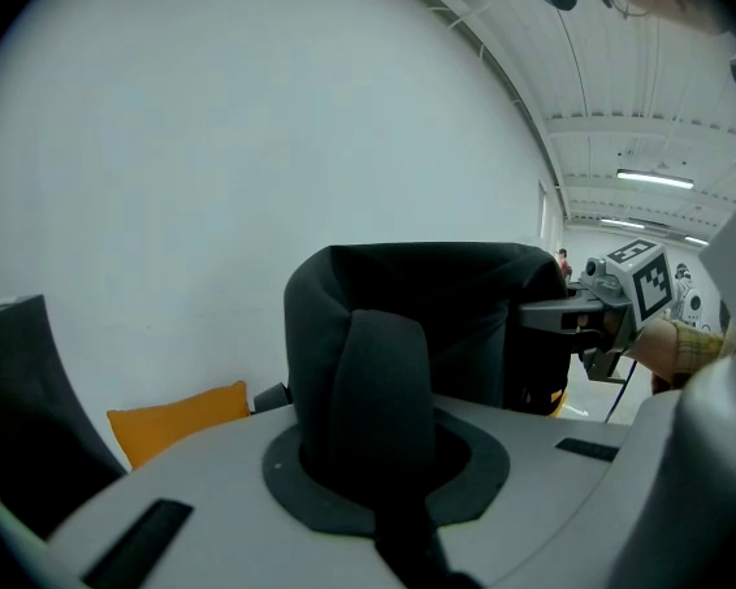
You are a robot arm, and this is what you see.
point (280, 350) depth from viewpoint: 0.54 m
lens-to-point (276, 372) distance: 0.54 m
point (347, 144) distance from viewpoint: 0.51 m
